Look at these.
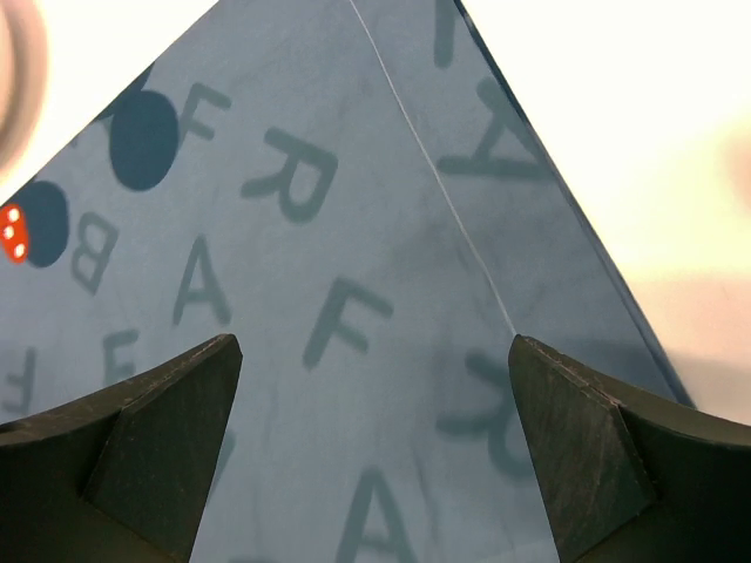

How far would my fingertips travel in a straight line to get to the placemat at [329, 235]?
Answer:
The placemat at [329, 235] lies roughly 0.122 m from the fingertips.
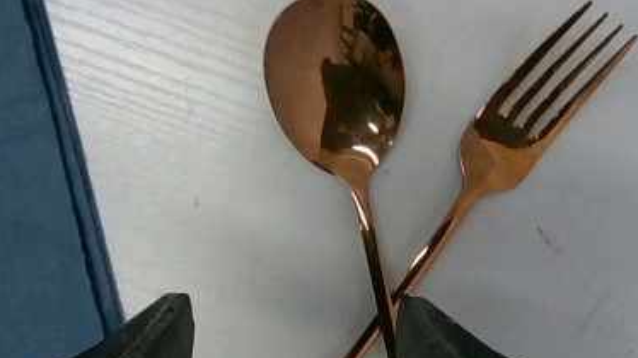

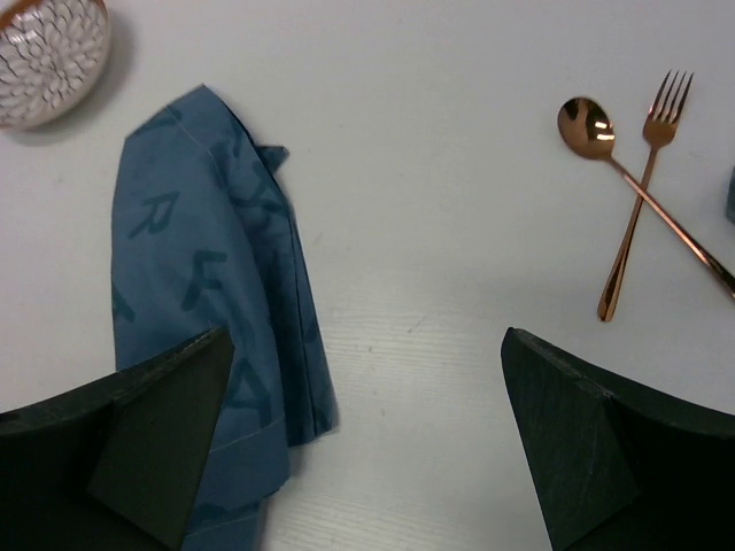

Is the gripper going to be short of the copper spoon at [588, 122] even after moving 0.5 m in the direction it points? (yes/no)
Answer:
No.
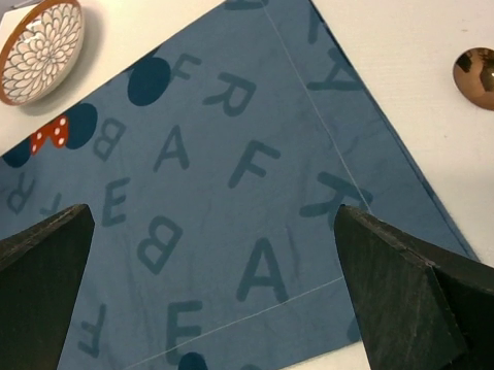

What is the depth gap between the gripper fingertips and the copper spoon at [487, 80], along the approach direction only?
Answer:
In the pointing direction, the distance still to close between the jaws and the copper spoon at [487, 80] is 0.171 m.
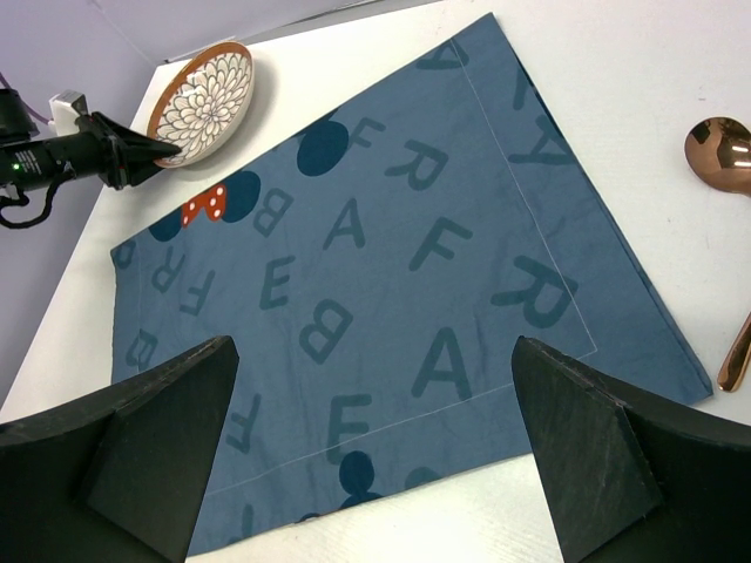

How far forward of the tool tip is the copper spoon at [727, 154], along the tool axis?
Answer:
To be level with the copper spoon at [727, 154], the gripper must still advance 0.183 m.
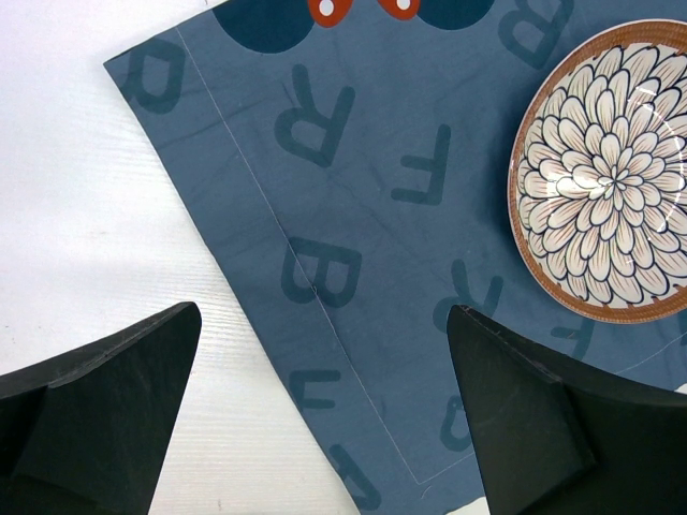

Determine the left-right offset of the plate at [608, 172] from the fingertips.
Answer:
With respect to the gripper tips, the lateral displacement of the plate at [608, 172] is 0.205 m to the right.
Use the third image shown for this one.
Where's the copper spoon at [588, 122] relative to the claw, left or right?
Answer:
In the photo, the copper spoon at [588, 122] is found to the right of the gripper.
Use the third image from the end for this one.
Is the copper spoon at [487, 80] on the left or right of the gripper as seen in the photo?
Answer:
With the gripper as reference, the copper spoon at [487, 80] sits to the right.
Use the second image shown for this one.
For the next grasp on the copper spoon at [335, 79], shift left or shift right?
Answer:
In the photo, the copper spoon at [335, 79] is found to the right of the gripper.
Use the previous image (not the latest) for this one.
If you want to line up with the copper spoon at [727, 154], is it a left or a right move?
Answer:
Aligning the TCP with the copper spoon at [727, 154] requires a shift to the right.
